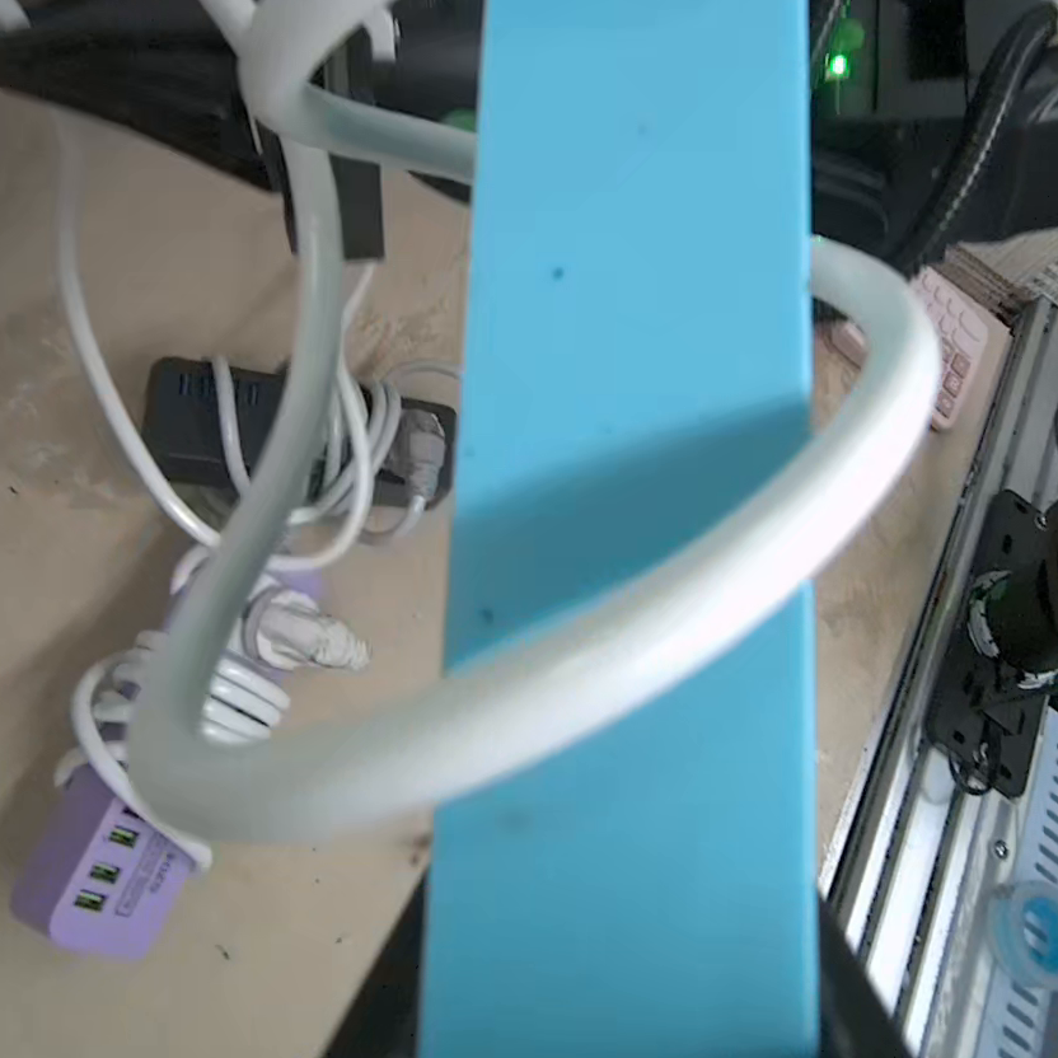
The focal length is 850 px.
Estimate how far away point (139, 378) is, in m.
0.463
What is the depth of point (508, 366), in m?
0.079
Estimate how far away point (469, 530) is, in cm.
7.7
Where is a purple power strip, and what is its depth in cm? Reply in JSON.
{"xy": [102, 878], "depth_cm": 32.4}
